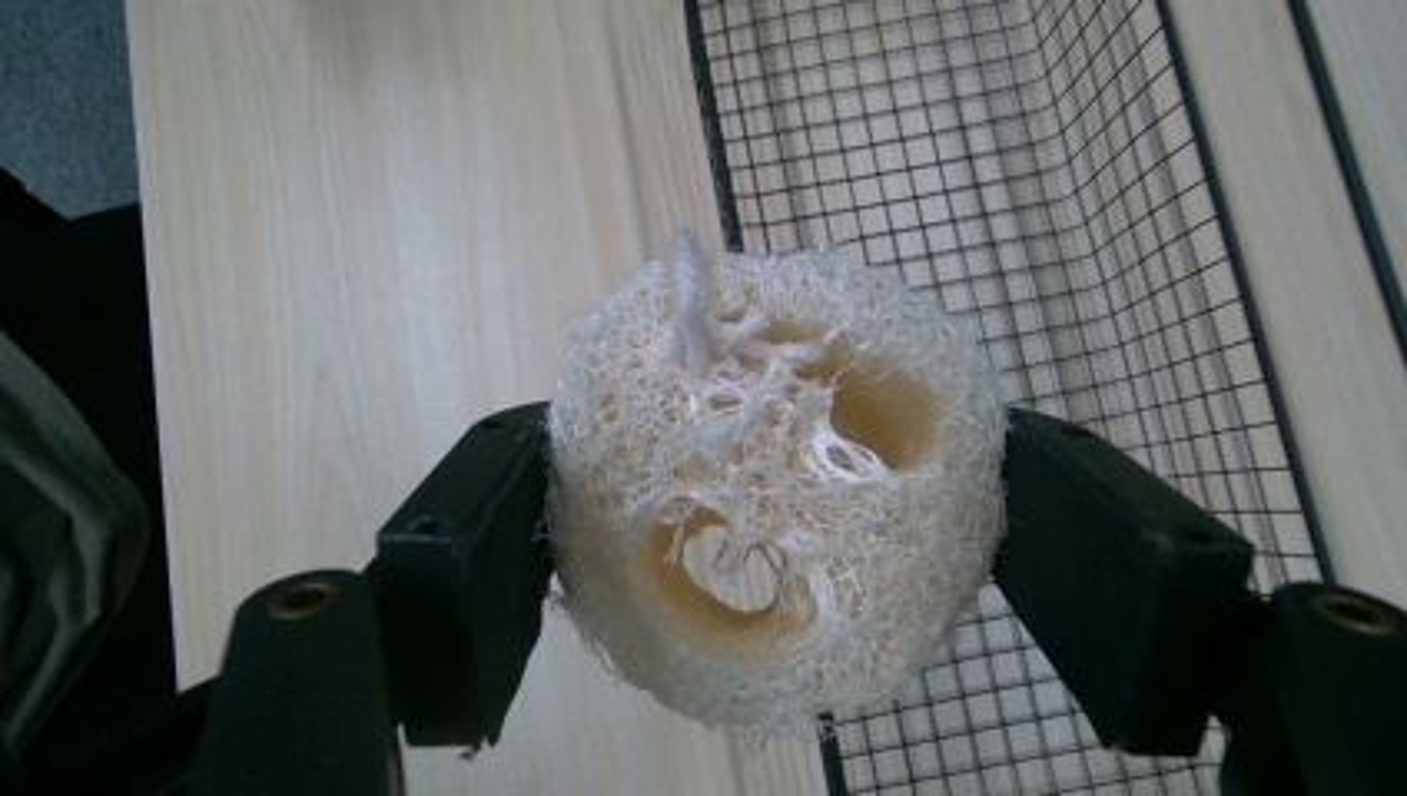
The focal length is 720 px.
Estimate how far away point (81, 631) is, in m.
0.365
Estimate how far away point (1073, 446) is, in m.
0.080
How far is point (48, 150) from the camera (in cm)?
97.5
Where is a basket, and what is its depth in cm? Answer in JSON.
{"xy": [954, 137], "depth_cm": 30.2}
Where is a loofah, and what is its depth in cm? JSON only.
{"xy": [778, 422], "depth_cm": 7.6}
